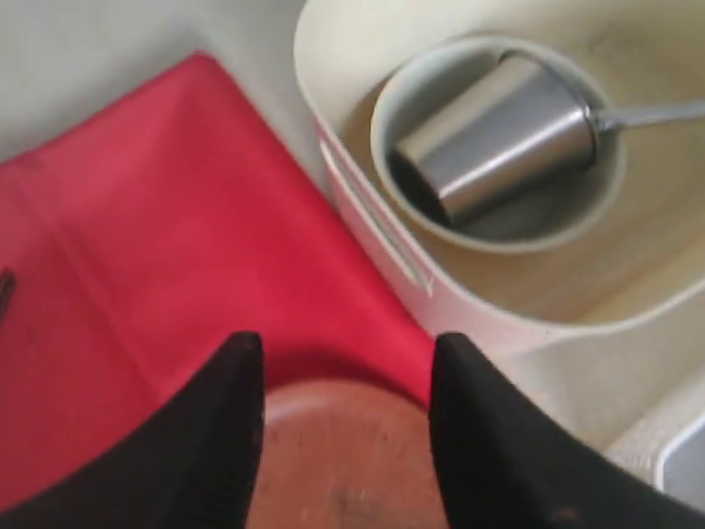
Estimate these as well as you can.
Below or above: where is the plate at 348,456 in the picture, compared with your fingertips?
below
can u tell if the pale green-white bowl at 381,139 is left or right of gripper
right
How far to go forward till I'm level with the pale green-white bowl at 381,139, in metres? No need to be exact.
0.21 m
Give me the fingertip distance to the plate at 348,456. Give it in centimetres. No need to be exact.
20 cm
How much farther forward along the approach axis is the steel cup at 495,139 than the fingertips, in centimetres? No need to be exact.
19 cm
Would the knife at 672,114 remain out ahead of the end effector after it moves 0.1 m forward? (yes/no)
yes
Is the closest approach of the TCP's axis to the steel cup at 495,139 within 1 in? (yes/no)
no
